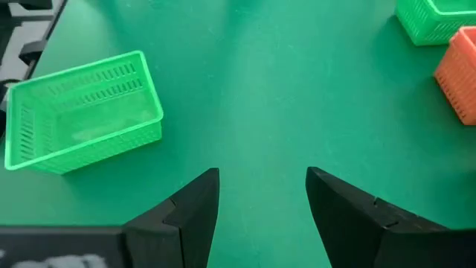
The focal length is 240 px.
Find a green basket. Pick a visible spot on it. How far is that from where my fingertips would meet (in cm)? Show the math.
Where the fingertips would meet: at (262, 176), depth ~ 10.9 cm
Green basket: at (86, 114), depth ~ 31.7 cm
Ahead = object depth - fingertip depth = 31.7 - 10.9 = 20.8 cm
Right of the fingertips ~ -21.2 cm
Down from the fingertips ~ -4.7 cm
Total distance = sqrt(ahead**2 + right**2 + down**2) = sqrt(20.8**2 + (-21.2)**2 + (-4.7)**2) = 30.1 cm
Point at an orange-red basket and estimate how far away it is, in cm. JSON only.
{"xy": [455, 74], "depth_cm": 30.0}
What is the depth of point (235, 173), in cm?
27.7
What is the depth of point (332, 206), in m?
0.081
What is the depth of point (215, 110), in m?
0.319
